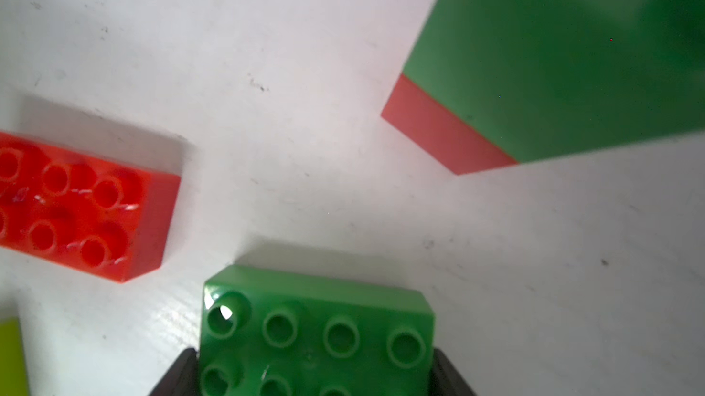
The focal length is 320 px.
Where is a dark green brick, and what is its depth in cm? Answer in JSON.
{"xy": [315, 359], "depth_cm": 8.4}
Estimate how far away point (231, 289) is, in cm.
8.8
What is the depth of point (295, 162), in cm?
11.0
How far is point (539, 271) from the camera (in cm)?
10.4
